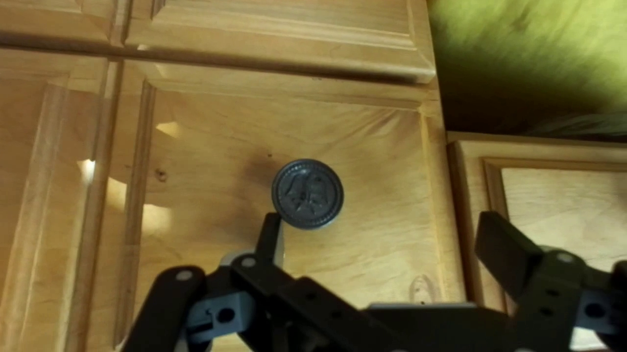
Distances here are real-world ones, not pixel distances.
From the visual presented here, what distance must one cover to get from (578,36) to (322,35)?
6.89 inches

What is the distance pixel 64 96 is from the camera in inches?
6.47

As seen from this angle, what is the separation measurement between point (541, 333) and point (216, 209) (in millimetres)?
127

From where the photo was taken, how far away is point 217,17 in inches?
7.54

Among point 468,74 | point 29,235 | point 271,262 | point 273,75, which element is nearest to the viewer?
point 271,262

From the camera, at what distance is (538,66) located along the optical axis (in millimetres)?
277

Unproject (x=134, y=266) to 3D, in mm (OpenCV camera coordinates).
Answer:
(-75, 36, 149)

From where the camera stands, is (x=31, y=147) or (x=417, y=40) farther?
(x=417, y=40)

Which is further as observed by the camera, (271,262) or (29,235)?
(29,235)

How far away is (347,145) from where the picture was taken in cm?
18.3

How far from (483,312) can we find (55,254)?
0.159 metres

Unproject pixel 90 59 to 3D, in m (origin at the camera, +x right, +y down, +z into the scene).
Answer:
(-0.110, -0.058, 0.176)

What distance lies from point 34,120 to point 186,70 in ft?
0.228

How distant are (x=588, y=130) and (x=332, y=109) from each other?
0.314 m

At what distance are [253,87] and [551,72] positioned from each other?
0.774ft

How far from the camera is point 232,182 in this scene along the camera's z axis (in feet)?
0.544

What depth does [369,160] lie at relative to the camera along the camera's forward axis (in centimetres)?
18.4

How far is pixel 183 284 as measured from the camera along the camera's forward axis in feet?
0.334

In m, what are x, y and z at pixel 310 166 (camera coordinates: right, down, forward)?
(-0.002, -0.005, 0.156)

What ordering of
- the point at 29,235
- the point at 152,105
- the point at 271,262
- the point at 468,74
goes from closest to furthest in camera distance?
the point at 271,262
the point at 29,235
the point at 152,105
the point at 468,74

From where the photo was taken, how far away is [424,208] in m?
0.184

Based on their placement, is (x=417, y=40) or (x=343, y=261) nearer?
(x=343, y=261)

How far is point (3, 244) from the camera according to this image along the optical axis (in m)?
0.141
